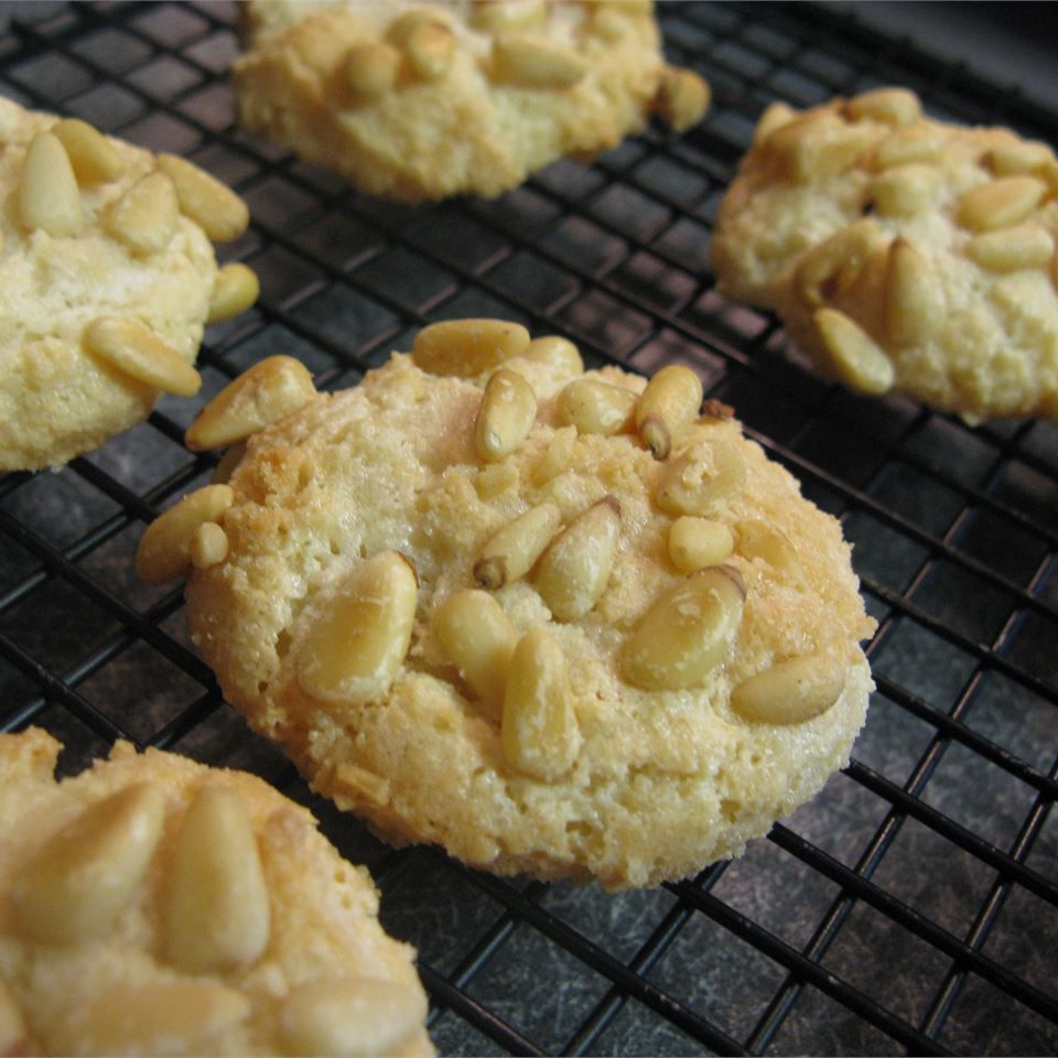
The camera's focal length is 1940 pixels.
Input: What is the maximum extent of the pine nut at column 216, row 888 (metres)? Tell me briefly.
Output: Approximately 0.012m.
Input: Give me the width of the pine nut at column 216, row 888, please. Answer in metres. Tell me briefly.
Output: Something like 0.006m.
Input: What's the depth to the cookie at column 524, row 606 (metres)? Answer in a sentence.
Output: I'd say 0.148m.
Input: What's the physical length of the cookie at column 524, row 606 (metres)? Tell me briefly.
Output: Roughly 0.054m.
